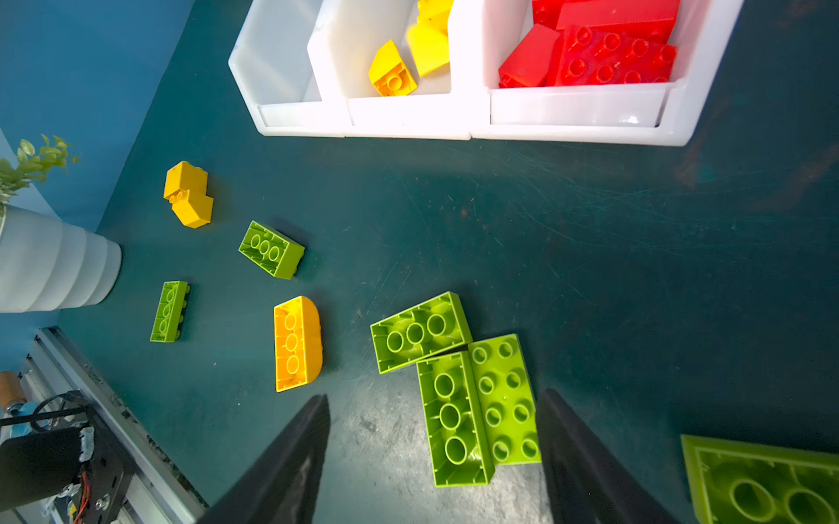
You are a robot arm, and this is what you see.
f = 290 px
Is it false or true that the yellow sloped lego at (298, 346) lies on the side of the green brick at (461, 463) opposite the left? False
In a frame centered on the green brick at (461, 463) with image x pointing right, is the x coordinate of the yellow sloped lego at (298, 346) negative or positive? Negative
If the gripper traveled in a straight line from the camera to each object, which trip would be shorter, the small yellow plastic brick at (391, 79) or the green brick at (461, 463)? The green brick
If your eyes travel down the frame, which of the green brick at (461, 463) or the small yellow plastic brick at (391, 79) is the final one they meet? The green brick
